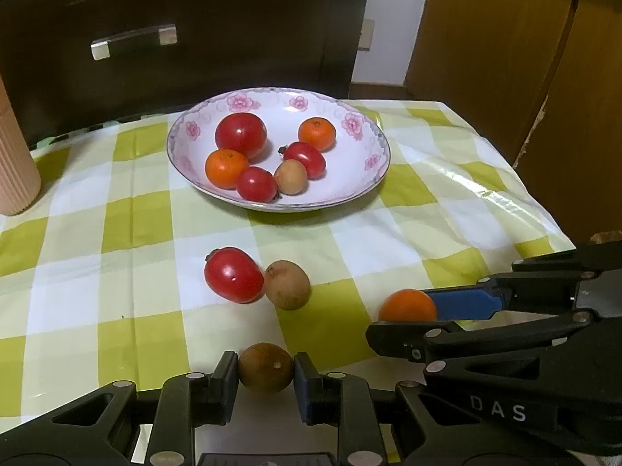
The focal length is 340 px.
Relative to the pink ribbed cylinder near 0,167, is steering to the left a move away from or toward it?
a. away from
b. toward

b. toward

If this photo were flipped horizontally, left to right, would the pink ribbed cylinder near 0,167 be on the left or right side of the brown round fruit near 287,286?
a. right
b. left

a. right

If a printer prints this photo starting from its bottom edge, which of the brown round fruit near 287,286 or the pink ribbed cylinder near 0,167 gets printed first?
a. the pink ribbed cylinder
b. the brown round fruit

b. the brown round fruit

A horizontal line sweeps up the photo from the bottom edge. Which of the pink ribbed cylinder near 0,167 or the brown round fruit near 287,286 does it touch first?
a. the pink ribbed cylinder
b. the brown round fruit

b. the brown round fruit

